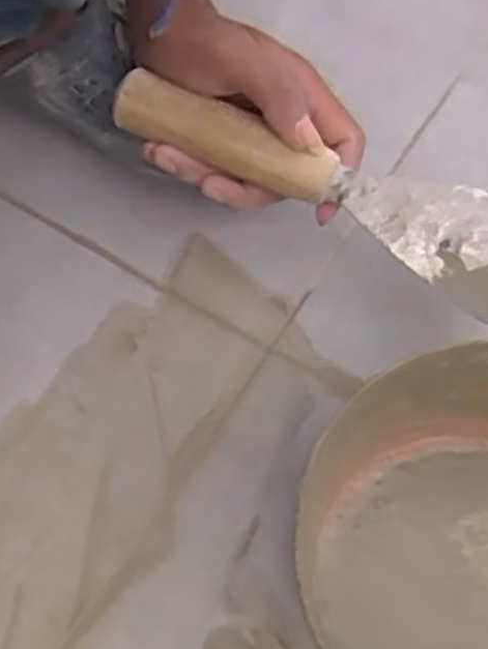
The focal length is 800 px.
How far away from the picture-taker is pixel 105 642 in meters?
0.351

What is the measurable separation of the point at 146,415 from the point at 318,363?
9.7 cm

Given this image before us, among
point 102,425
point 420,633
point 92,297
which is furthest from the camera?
point 92,297

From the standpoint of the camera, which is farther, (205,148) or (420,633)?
(205,148)

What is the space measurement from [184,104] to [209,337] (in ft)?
0.403

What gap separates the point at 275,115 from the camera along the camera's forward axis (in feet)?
1.320

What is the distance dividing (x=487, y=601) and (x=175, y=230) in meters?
0.255

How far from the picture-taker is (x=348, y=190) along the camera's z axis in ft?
1.383

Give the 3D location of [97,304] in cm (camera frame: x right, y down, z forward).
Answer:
(-8.1, -1.1, 43.9)

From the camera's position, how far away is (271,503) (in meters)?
0.390

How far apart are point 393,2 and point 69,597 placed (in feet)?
1.549

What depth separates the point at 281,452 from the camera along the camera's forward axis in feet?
1.329

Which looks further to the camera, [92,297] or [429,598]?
[92,297]

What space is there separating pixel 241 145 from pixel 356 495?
18.5cm

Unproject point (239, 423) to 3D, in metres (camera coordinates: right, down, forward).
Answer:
(-0.003, 0.051, 0.410)

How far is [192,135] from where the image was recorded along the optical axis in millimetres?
419

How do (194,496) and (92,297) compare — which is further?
(92,297)

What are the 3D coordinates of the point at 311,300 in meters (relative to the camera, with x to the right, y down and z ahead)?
(0.037, -0.013, 0.457)

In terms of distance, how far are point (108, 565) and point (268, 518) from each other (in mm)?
80

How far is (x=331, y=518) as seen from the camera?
38.9 cm

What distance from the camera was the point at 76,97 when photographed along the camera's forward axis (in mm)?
457

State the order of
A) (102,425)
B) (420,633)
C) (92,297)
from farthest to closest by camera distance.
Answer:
(92,297) > (102,425) > (420,633)

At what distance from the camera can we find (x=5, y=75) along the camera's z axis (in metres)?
0.466
